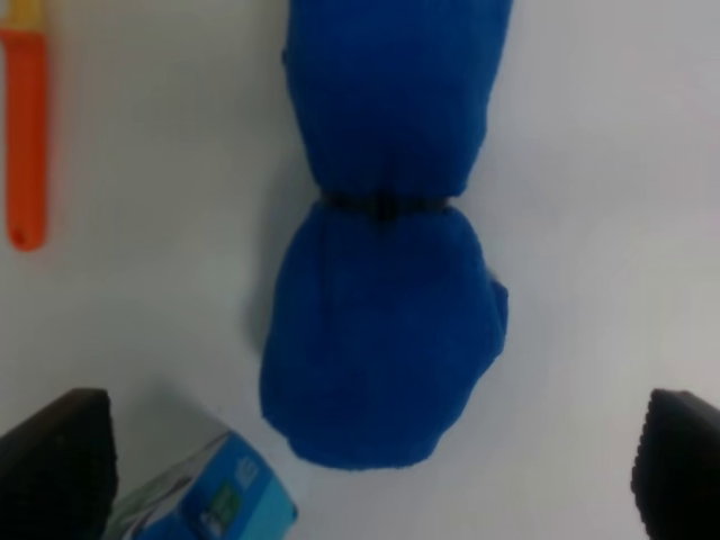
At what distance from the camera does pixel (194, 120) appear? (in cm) 24.5 centimeters
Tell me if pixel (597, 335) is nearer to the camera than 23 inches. Yes
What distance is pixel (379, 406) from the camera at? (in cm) 19.9 centimeters
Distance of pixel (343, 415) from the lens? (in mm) 201 millimeters
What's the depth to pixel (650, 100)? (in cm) 22.7 centimeters
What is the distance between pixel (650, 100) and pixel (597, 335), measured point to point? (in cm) 8.2 centimeters
